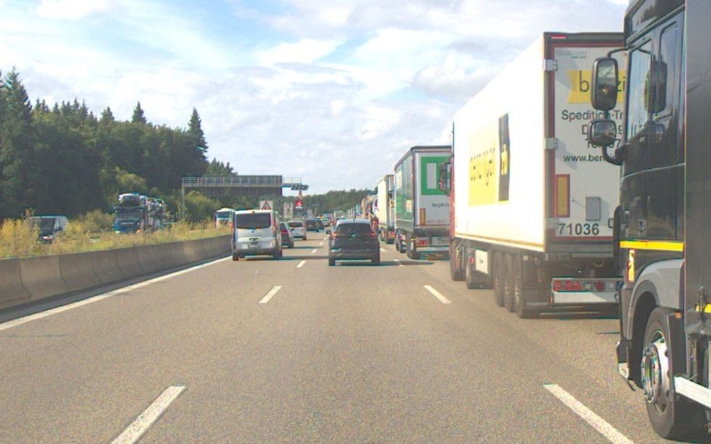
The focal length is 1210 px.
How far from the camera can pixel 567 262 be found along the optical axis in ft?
60.3

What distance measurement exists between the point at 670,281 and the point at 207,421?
3.65 meters

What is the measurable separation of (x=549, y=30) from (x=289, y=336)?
5.29 m

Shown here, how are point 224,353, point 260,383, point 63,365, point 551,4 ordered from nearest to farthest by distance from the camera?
1. point 260,383
2. point 63,365
3. point 224,353
4. point 551,4

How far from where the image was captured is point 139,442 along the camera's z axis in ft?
27.2

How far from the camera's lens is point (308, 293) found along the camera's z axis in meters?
25.6

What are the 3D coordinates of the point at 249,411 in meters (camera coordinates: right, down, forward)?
(-0.86, 1.47, 9.87)

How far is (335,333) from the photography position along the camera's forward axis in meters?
16.7

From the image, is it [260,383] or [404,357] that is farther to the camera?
[404,357]

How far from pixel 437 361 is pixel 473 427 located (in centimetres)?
431

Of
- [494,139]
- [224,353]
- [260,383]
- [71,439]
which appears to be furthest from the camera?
[494,139]

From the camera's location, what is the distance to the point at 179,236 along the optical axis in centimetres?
4908

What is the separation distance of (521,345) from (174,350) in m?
4.24

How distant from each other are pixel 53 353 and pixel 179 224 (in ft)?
123

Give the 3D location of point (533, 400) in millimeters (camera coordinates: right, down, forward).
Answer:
(1532, 1466, 10371)

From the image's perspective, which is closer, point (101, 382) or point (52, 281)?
point (101, 382)

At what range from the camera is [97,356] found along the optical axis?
13881mm

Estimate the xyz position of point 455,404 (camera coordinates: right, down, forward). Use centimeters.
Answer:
(85, 148, 1026)

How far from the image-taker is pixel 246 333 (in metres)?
16.6

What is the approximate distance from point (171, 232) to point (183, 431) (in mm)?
39701

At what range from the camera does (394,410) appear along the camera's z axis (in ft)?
32.1

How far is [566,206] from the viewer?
16488 mm
